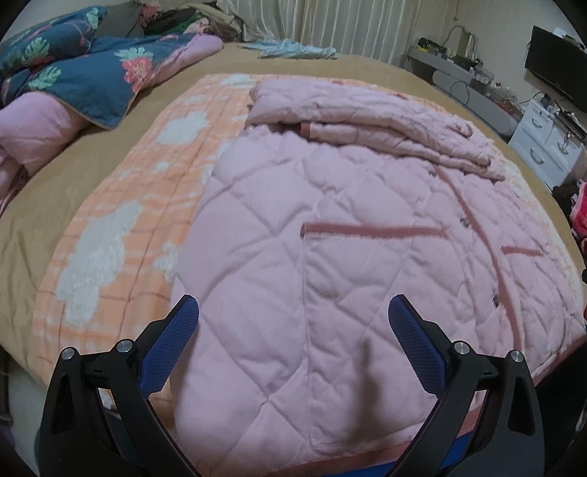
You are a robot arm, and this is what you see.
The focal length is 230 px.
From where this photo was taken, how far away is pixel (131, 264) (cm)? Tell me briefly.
In this image, the depth of pixel (131, 264) is roughly 17.2 cm.
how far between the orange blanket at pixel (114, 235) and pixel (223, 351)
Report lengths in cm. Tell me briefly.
Pixel (223, 351) lies at a distance from the orange blanket at pixel (114, 235) of about 17.7 cm.
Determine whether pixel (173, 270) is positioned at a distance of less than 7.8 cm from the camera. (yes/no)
no
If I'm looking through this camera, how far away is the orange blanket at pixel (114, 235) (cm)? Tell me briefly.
The distance between the lens and the orange blanket at pixel (114, 235) is 19.0 cm.
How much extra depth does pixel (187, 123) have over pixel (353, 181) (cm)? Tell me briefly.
The additional distance from the camera to pixel (187, 123), beyond pixel (353, 181), is 13.9 cm.
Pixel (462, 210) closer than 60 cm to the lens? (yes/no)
yes
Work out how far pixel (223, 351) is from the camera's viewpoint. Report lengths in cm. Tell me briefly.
The estimated depth of pixel (223, 351) from the camera is 11.5 cm.
